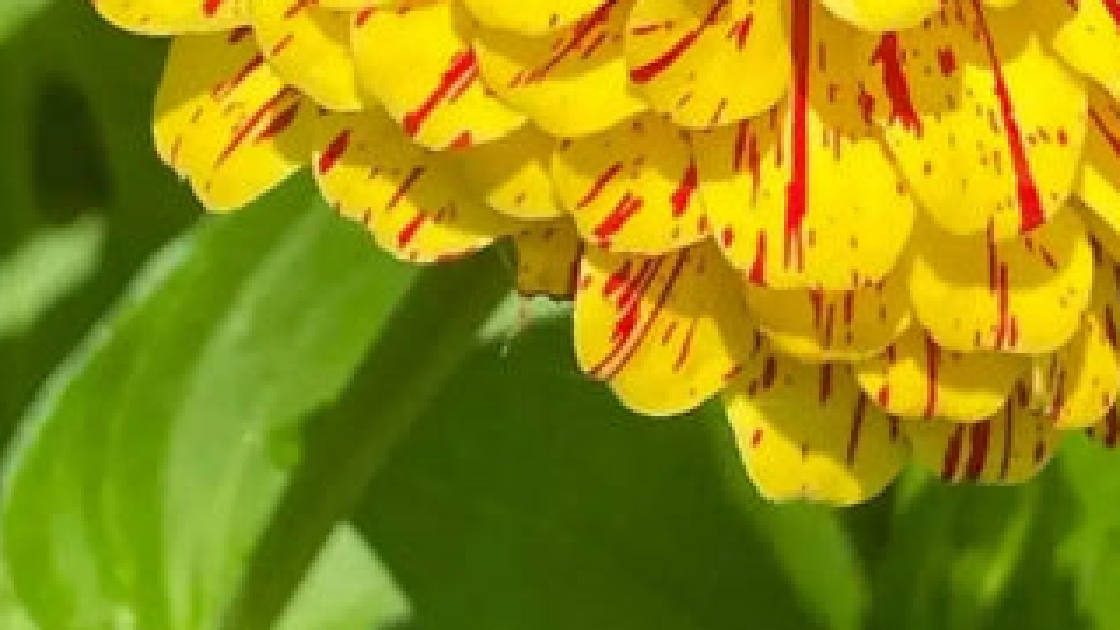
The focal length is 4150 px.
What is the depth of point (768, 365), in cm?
22.1
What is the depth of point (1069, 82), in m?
0.219
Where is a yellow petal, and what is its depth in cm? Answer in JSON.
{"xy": [810, 173], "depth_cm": 21.5}
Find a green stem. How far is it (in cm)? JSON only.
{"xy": [330, 484], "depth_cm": 25.0}
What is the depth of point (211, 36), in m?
0.228
